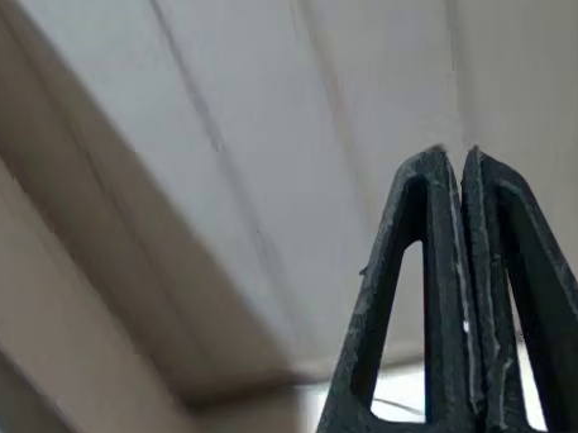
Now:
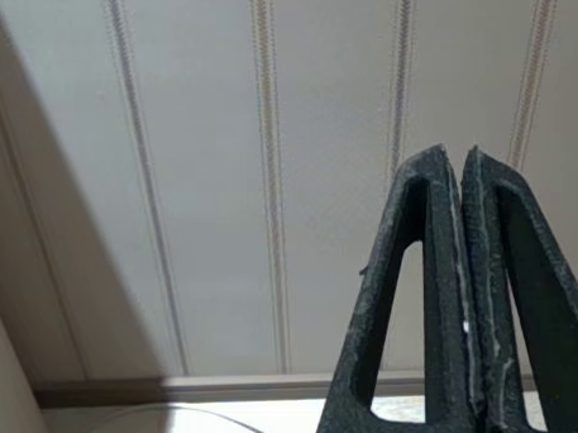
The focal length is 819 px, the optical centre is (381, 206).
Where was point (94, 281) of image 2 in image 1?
[206, 287]
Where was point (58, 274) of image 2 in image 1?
[173, 286]
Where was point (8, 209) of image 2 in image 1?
[113, 234]
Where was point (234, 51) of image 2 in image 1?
[286, 38]
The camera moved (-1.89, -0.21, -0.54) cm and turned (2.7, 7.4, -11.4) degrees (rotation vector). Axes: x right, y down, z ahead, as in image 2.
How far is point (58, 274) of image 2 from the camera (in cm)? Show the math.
Match in image 1: (173, 286)
Lens distortion: small
Corrected for the turn = (173, 286) rotated by (-2.7, -7.4, 11.4) degrees = (39, 274)
Shift in x = 39 - 58 = -19 px
Pixels from centre = 39 - 381 = -342 px
Depth = (focal length * move right - pixels from centre * move ahead) / shift = (819 * (-1.89) - (-342) * (-0.54)) / (-19) = (-1547.91 - 184.68) / (-19) = -1732.59 / (-19) = 91.2 cm
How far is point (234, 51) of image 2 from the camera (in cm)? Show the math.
Match in image 1: (286, 38)
Lens distortion: small
Corrected for the turn = (286, 38) rotated by (-2.7, -7.4, 11.4) degrees = (211, 48)
Shift in x = 211 - 234 = -23 px
Pixels from centre = 211 - 381 = -170 px
Depth = (focal length * move right - pixels from centre * move ahead) / shift = (819 * (-1.89) - (-170) * (-0.54)) / (-23) = (-1547.91 - 91.8) / (-23) = -1639.71 / (-23) = 71.3 cm
